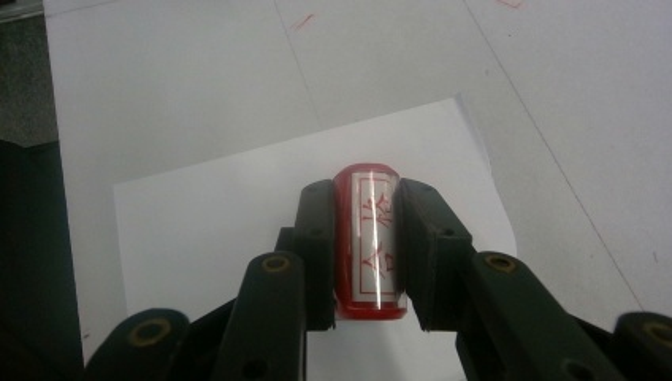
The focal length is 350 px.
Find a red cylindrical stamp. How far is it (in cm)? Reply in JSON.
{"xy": [370, 289], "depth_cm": 8.4}
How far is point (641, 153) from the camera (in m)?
0.15
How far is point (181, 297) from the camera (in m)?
0.13
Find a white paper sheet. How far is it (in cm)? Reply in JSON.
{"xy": [203, 213], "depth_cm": 13.6}
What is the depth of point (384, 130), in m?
0.15
